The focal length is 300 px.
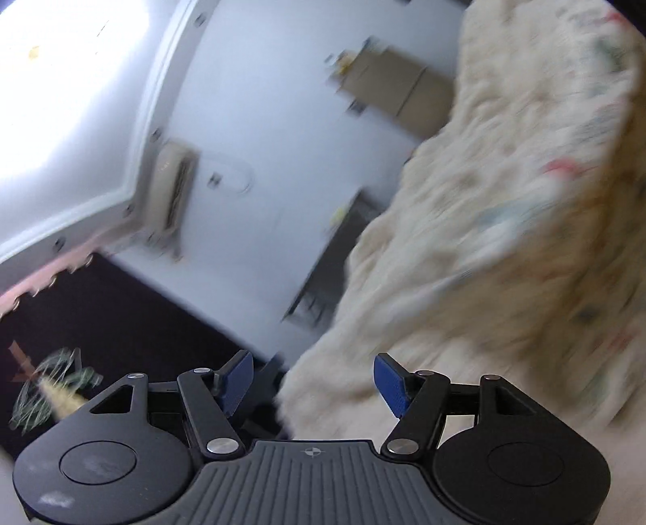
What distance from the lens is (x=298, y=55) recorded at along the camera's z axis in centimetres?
157.6

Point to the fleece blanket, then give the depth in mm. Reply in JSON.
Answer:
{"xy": [464, 226], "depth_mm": 366}

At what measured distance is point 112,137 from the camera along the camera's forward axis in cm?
185.0

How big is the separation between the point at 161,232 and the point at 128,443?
2.833 metres

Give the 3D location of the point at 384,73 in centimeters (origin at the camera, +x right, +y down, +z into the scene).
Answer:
(37.0, -109.1, 121.4)

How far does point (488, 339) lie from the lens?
0.784ft

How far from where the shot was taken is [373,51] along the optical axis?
3.819 ft

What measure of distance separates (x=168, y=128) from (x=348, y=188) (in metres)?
1.605

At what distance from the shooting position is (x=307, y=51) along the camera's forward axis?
1.545 m

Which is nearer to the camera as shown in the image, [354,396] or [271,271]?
[354,396]

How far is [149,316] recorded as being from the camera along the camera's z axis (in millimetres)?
1819

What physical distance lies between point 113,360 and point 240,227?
143.3 centimetres

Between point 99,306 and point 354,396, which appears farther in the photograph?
point 99,306

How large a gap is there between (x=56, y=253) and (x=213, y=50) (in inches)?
77.46

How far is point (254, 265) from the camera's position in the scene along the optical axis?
2502 millimetres

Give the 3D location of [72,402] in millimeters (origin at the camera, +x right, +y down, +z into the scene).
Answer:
(-849, 401, 779)

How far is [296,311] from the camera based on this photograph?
2188 mm
